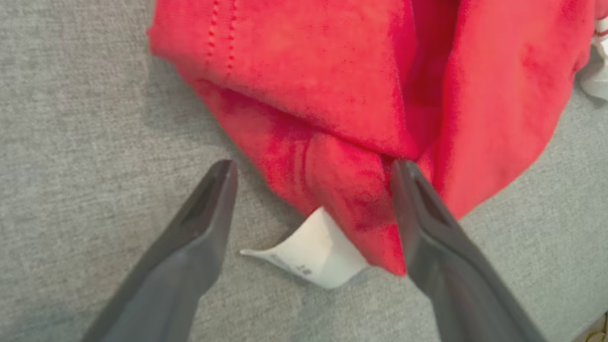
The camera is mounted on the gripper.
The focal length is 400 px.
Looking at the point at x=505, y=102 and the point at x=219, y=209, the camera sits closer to the point at x=219, y=209.
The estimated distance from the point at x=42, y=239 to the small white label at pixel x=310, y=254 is 7.2 centimeters.
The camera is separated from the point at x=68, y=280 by 10.0 centimeters.
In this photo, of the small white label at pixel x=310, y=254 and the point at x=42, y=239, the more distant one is the small white label at pixel x=310, y=254.
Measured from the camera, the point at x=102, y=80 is 11.1 centimeters away.
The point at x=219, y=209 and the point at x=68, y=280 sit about 4.6 centimeters from each other.
